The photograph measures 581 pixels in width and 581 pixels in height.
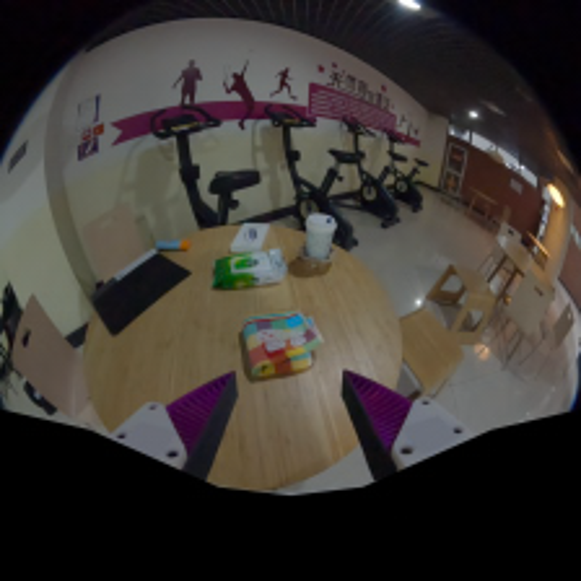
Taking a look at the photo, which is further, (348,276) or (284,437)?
(348,276)

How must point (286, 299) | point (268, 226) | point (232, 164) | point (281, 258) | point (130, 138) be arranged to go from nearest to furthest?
1. point (286, 299)
2. point (281, 258)
3. point (268, 226)
4. point (130, 138)
5. point (232, 164)

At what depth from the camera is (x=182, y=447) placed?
64 millimetres

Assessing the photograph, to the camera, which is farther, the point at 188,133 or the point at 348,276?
the point at 188,133

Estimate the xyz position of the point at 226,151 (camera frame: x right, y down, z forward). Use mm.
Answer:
(-641, -1383, 1907)

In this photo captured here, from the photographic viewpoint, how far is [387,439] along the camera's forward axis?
0.231 feet

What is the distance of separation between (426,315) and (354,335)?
80.7 cm

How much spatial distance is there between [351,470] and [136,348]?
1.173 m

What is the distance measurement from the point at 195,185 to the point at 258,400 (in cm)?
159.9

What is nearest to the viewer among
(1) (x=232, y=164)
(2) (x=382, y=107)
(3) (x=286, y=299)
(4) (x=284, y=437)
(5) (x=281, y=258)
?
(4) (x=284, y=437)

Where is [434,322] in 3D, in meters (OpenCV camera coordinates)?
(0.769, 0.178, 1.032)

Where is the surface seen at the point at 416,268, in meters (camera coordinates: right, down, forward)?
(1.430, -0.243, 2.307)

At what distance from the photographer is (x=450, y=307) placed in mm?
1796

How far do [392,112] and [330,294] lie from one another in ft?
16.479

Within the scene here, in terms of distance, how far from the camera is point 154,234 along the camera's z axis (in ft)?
6.061

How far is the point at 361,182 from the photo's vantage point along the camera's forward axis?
3.072 metres

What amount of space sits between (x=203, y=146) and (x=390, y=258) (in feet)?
7.594

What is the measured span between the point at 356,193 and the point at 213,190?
3.246 meters

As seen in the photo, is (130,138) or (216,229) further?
(130,138)

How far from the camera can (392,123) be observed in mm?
3449

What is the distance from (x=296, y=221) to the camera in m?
2.853

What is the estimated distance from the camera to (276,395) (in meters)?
0.403

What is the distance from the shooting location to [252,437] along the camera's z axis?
1.100 ft
